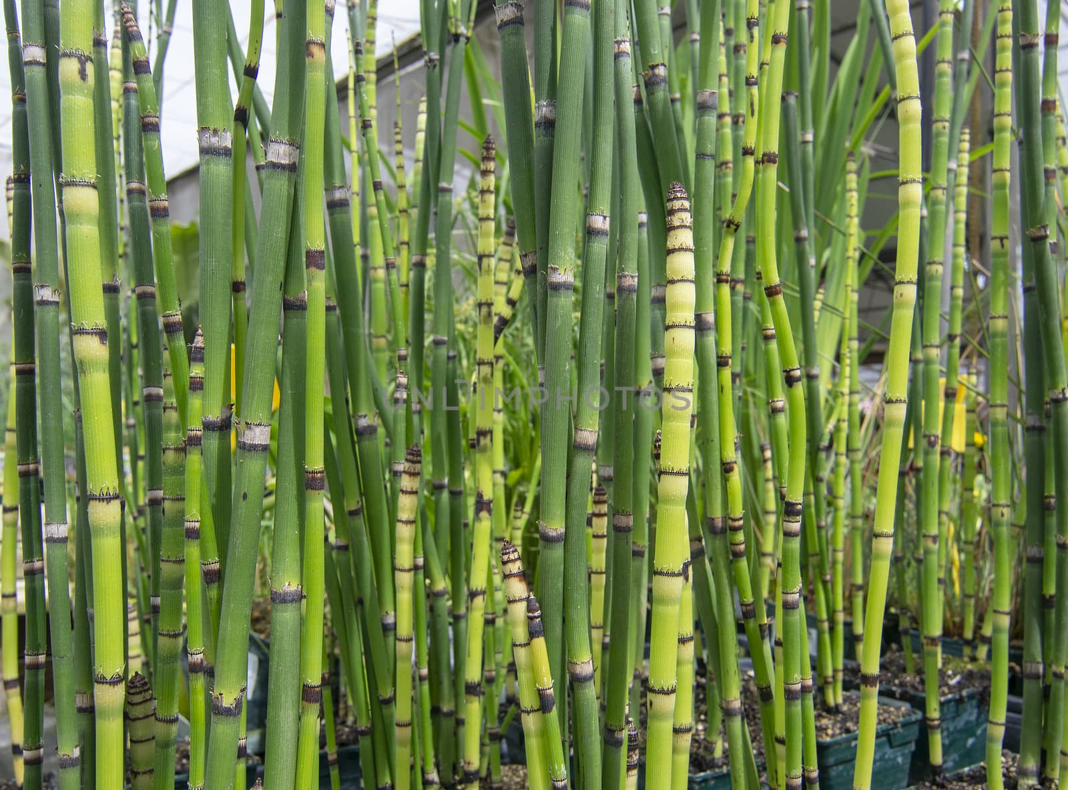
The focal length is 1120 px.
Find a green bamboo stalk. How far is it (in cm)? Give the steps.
Location: (362, 423)
Endpoints: (330, 71), (384, 780)
Apparent size = √((384 − 330)² + (780 − 71)²) = 711 px
Real size ≈ 41.2 cm
Distance from the camera = focal length × real size / apparent size = 1120 × 41.2 / 711 = 64.9 cm
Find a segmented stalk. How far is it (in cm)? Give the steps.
Location: (672, 482)
Endpoints: (659, 776), (681, 187)
Apparent size = √((681 − 659)² + (776 − 187)²) = 589 px
Real size ≈ 26.2 cm
Distance from the camera = focal length × real size / apparent size = 1120 × 26.2 / 589 = 49.8 cm
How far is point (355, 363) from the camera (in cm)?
63.7
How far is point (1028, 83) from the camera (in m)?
0.744
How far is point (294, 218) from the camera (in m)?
0.511
